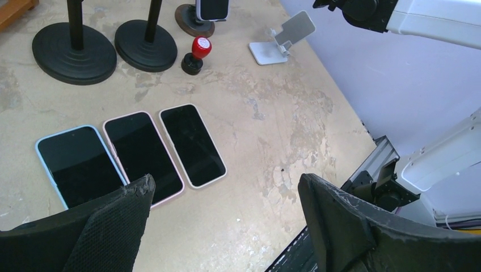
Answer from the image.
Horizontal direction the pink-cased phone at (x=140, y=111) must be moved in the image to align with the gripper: right.
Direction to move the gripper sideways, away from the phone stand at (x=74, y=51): right.
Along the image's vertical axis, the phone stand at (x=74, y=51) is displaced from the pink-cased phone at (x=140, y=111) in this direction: up.
